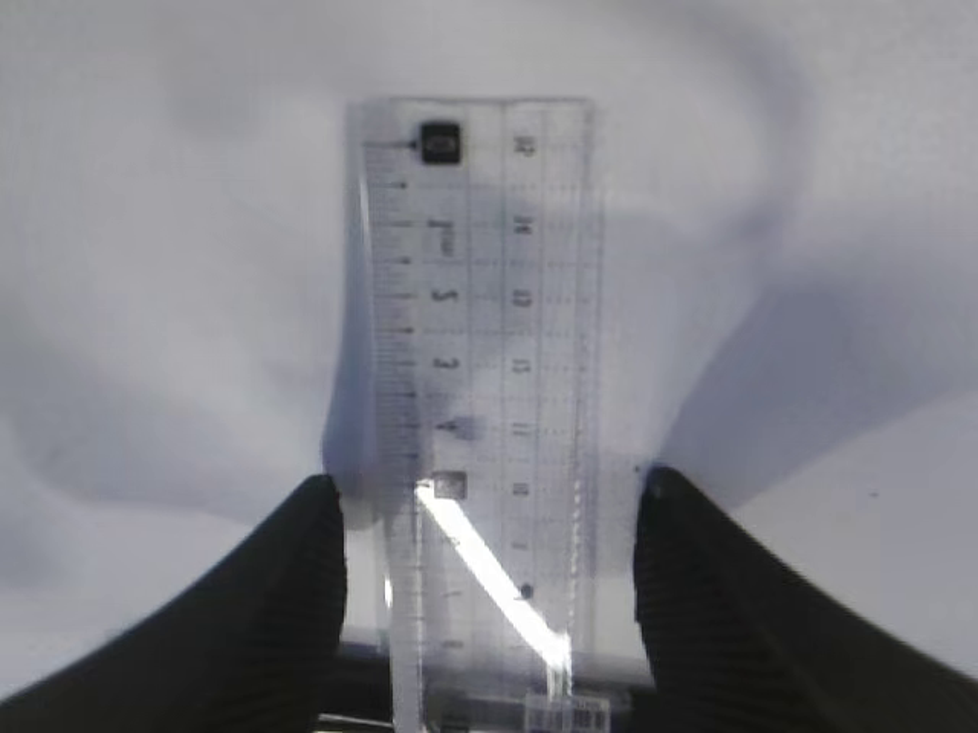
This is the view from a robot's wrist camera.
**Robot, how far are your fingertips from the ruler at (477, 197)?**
2 inches

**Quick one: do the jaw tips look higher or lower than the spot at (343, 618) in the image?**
higher

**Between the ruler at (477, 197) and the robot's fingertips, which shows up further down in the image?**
the robot's fingertips

